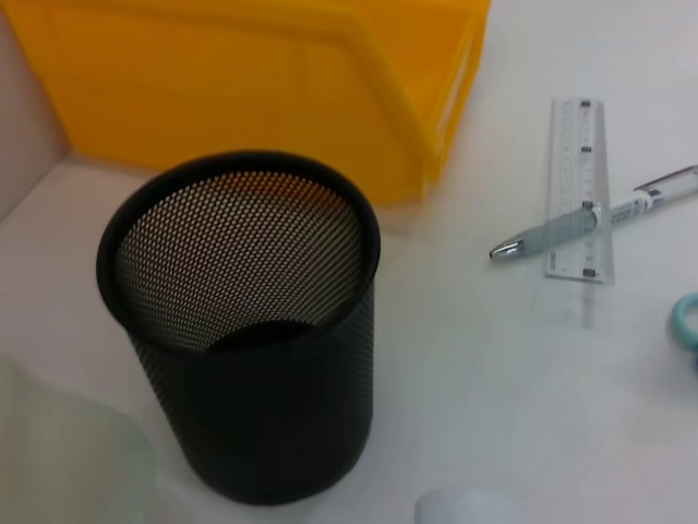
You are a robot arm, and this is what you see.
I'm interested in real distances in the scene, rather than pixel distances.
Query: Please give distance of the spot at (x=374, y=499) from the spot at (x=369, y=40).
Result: 17.3 centimetres
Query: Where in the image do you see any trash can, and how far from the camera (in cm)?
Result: (x=267, y=404), 19.1 centimetres
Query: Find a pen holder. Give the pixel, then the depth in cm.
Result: (x=250, y=328), 28.5 centimetres
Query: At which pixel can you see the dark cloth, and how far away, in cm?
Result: I can't answer that: there isn't a dark cloth in the photo.
